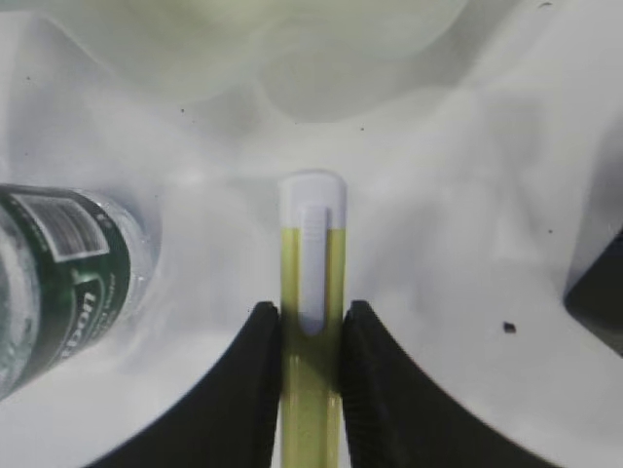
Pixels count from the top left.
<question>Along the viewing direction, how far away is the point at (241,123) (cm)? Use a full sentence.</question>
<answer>From where the picture was taken, the point at (241,123) is about 19.3 cm away.</answer>
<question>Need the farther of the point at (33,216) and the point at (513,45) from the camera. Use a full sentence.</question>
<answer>Between the point at (33,216) and the point at (513,45), the greater distance from the camera belongs to the point at (513,45).</answer>
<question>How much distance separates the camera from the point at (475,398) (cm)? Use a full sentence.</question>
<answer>Seen from the camera, the point at (475,398) lies at a depth of 19.2 cm.</answer>
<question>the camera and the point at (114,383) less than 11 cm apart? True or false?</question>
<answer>false</answer>
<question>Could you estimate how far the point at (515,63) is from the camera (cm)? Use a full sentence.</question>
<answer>The point at (515,63) sits 19.0 cm from the camera.</answer>
